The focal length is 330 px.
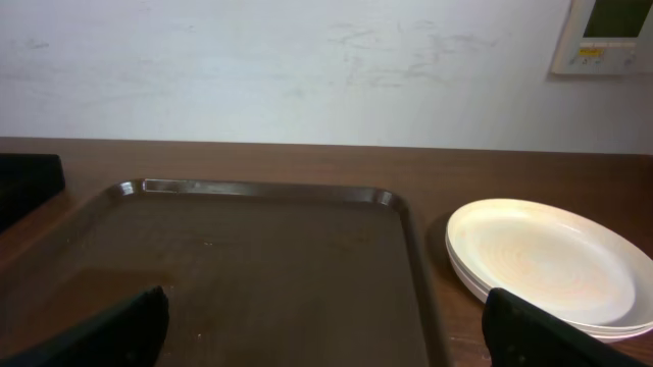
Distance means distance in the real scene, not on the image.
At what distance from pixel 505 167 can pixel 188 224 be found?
1.668 feet

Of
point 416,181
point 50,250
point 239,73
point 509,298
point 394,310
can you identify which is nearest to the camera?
point 509,298

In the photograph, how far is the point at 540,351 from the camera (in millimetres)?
71

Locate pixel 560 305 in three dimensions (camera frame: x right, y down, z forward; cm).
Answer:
(21.7, 11.3, 30.0)

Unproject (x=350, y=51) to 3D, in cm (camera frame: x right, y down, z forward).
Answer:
(4.6, -22.2, 56.1)

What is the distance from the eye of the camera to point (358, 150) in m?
0.615

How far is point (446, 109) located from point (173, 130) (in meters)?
0.519

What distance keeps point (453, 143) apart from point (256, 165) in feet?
1.212

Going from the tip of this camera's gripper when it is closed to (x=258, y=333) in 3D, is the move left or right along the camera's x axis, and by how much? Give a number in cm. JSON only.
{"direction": "left", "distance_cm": 5.4}

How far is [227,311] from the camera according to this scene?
29.4 centimetres

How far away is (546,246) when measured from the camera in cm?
36.8

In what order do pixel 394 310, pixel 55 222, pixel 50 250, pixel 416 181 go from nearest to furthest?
pixel 394 310
pixel 50 250
pixel 55 222
pixel 416 181

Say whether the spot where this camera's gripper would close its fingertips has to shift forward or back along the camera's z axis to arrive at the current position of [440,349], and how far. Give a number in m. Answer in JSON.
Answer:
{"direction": "forward", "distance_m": 0.165}

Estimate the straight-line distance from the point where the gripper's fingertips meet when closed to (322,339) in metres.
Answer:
0.201

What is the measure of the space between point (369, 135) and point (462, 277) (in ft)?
1.190

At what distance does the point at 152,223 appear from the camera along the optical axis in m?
0.403

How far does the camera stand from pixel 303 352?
0.857 ft

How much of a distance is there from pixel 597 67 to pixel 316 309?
0.605m

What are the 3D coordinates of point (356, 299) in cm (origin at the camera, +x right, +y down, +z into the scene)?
(3.1, 10.9, 30.9)

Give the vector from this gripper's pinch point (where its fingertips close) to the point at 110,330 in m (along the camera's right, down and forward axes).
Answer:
(-0.046, -0.003, -0.024)

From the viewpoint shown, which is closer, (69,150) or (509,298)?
(509,298)

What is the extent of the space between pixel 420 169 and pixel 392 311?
304 millimetres

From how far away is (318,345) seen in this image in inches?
10.50

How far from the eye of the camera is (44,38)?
580 mm

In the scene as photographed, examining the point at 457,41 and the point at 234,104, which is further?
the point at 234,104

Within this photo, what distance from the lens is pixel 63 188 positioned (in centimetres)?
47.3
